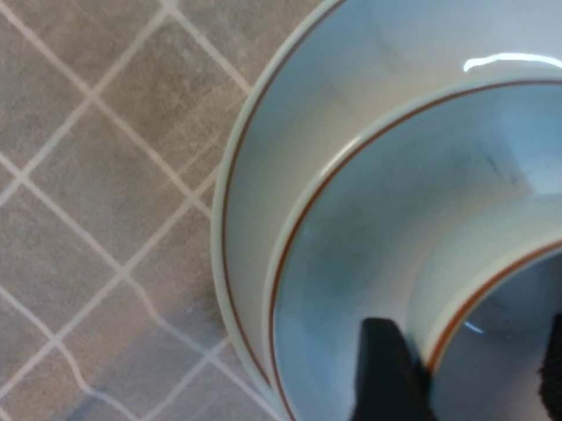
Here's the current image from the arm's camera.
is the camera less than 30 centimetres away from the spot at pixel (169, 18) Yes.
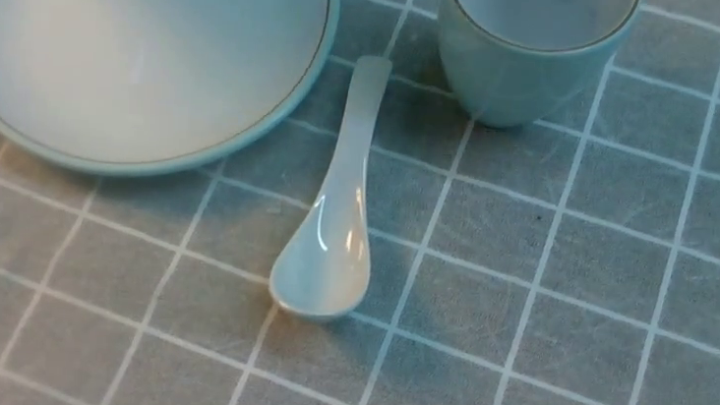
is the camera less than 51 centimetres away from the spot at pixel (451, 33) Yes.
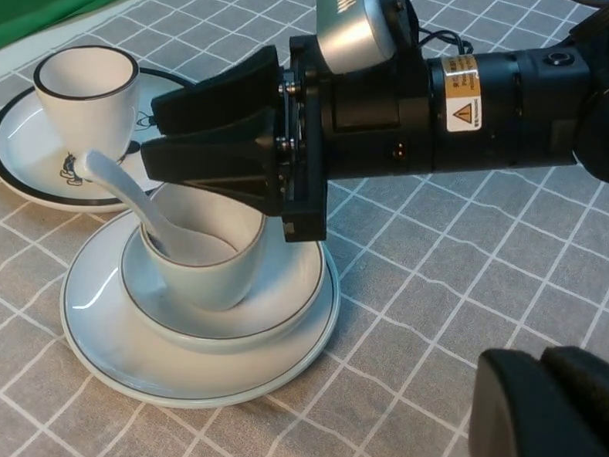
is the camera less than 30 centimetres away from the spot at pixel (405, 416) No.
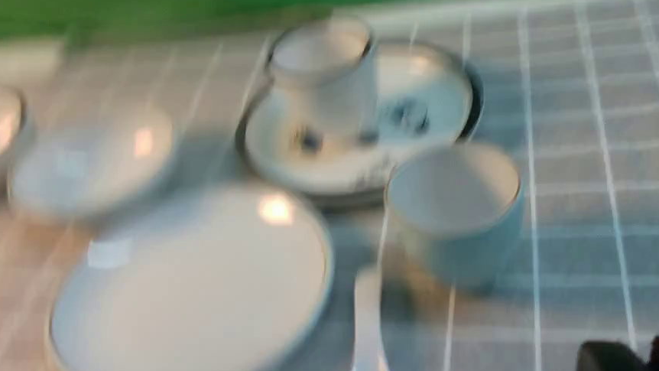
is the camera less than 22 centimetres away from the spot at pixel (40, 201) No.
